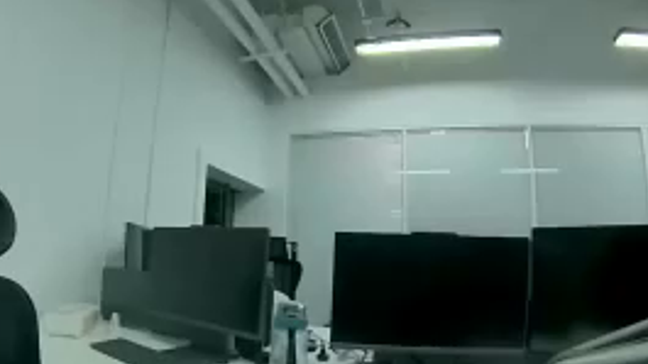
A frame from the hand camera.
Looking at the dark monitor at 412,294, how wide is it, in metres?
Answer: 0.318 m
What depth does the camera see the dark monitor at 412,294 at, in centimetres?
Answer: 96.6 cm
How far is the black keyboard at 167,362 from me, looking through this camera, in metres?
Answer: 1.054 m
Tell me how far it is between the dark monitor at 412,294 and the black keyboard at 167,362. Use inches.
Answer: 29.4 in
